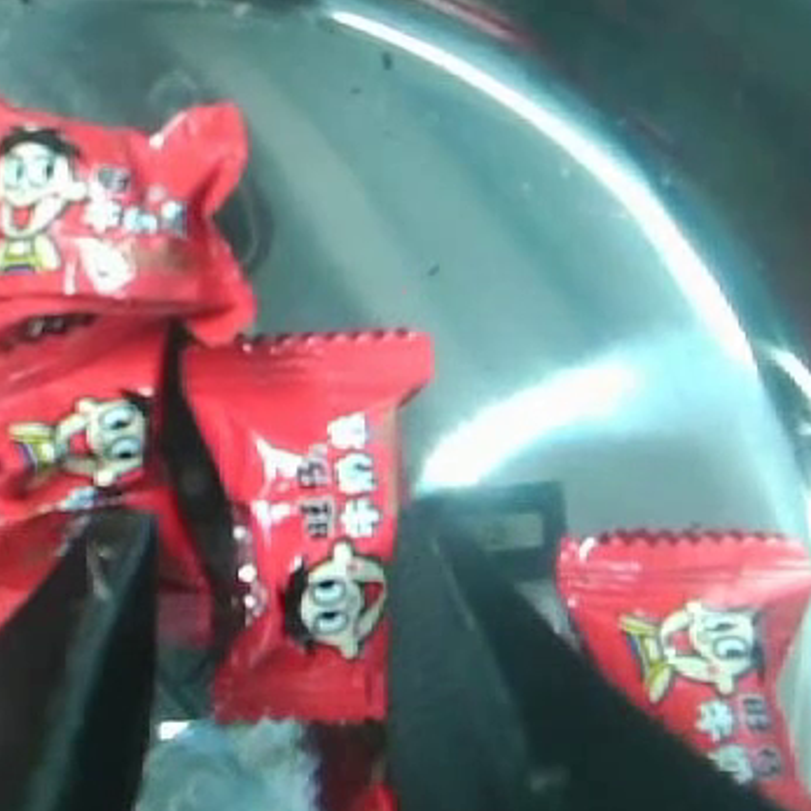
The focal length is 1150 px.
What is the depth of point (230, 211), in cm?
13.5
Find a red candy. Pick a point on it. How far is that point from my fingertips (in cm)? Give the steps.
Where the fingertips would meet: at (282, 585), depth ~ 12.0 cm
Red candy: at (293, 412), depth ~ 12.6 cm
Ahead = object depth - fingertip depth = 12.6 - 12.0 = 0.6 cm
Right of the fingertips ~ 0.1 cm
Down from the fingertips ~ -1.7 cm
Straight-line distance = sqrt(ahead**2 + right**2 + down**2) = sqrt(0.6**2 + 0.1**2 + (-1.7)**2) = 1.8 cm
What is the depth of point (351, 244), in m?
0.136
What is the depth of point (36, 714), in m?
0.077
